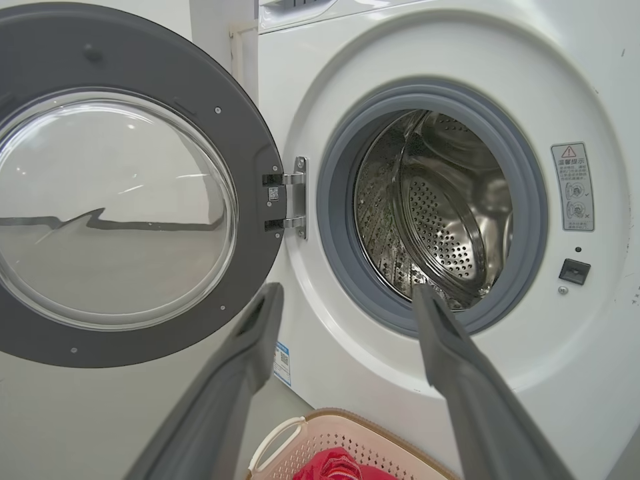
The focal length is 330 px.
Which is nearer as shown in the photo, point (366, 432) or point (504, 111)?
point (504, 111)

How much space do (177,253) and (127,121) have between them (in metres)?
0.172

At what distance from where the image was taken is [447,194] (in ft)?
2.289

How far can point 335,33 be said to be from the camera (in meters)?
0.402

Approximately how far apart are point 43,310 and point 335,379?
1.397 feet

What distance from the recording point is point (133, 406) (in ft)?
2.208

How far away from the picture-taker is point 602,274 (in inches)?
10.98

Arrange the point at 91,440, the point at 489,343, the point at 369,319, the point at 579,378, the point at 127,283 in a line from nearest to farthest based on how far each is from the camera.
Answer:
the point at 579,378 < the point at 489,343 < the point at 127,283 < the point at 369,319 < the point at 91,440

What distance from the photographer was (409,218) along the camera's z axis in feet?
2.435

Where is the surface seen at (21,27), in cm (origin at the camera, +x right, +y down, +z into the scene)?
(-29.1, -20.7, 31.3)

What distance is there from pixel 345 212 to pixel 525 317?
302 mm

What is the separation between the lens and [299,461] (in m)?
0.495

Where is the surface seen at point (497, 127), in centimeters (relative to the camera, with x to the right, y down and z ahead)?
(17.3, -11.1, 31.3)

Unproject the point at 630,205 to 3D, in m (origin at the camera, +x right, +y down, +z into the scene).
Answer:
(0.246, -0.027, 0.244)

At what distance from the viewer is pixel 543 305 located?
32.3 centimetres

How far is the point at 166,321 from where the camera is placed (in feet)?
1.588

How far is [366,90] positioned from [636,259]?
0.328m

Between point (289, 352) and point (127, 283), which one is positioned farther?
point (289, 352)

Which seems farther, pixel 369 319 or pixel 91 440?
pixel 91 440

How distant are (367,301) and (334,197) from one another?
17.0 cm

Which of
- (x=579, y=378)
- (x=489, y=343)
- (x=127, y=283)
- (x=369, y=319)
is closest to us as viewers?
(x=579, y=378)

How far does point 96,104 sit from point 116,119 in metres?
0.024

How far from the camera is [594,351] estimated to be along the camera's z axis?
0.930 ft
